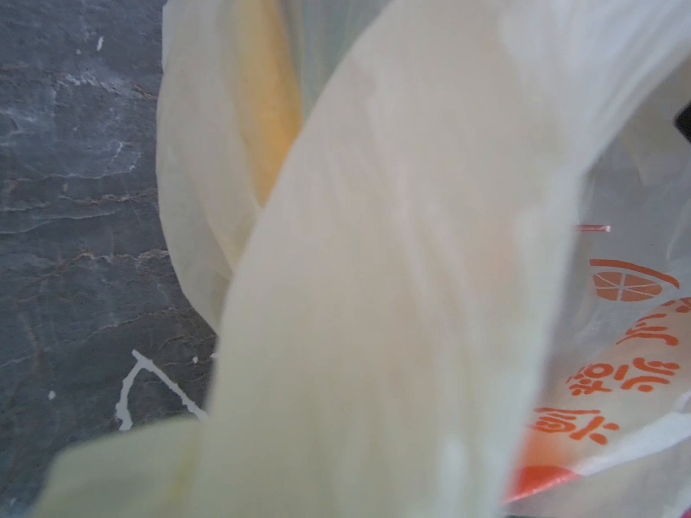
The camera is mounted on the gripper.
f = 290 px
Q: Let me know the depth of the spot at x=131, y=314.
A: Maybe 9.9 cm.
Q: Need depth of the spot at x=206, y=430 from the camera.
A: Maybe 10.2 cm.
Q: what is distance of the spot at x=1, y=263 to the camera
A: Its depth is about 8.2 cm.
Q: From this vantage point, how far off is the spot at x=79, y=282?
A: About 9.2 cm from the camera.
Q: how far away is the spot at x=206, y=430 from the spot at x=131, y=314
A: I'd say 4.8 cm.
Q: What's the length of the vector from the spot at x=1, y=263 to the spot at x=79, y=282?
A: 2.1 cm
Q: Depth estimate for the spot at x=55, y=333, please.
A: That's 8.8 cm.
